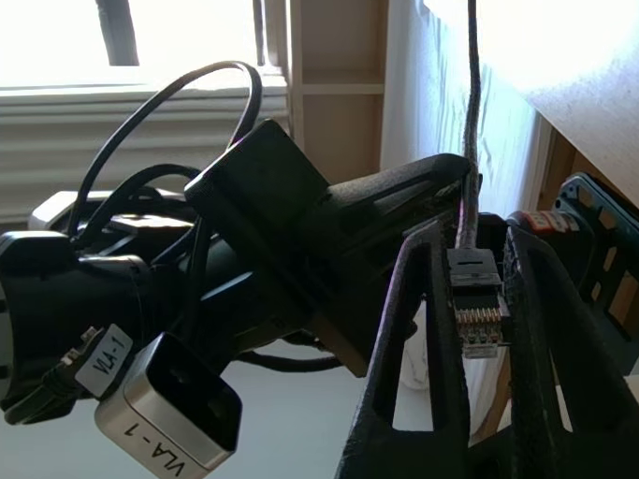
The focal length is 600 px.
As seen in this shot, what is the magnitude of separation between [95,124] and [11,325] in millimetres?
2857

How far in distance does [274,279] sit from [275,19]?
2.844 metres

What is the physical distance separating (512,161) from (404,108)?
132.7 cm

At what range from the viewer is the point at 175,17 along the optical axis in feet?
9.704

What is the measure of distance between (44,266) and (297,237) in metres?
0.121

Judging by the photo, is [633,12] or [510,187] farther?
[510,187]

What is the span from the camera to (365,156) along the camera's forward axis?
123.77 inches

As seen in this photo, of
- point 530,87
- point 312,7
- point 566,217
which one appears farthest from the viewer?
point 312,7

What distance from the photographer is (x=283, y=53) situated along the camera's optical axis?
9.672 ft

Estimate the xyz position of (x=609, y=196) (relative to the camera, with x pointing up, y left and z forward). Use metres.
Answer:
(0.047, -0.312, 0.609)

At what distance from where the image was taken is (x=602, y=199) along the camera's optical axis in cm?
62.2

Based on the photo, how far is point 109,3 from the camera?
113.46 inches

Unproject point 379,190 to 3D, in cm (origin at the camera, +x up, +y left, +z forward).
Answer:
(1.8, -2.3, 22.3)

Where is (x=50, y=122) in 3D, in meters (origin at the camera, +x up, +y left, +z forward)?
(0.514, 1.167, 2.929)

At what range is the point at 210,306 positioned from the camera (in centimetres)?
28.3

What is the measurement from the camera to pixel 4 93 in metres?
2.829

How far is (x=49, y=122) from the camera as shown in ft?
9.612

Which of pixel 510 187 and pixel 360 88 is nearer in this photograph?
pixel 510 187

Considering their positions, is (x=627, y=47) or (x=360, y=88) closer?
(x=627, y=47)

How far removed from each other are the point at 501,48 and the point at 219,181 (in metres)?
0.728

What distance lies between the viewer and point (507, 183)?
5.162 feet

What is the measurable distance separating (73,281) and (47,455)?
2183mm

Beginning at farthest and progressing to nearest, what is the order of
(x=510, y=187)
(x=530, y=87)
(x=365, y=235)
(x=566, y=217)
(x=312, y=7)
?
(x=312, y=7) → (x=510, y=187) → (x=530, y=87) → (x=566, y=217) → (x=365, y=235)
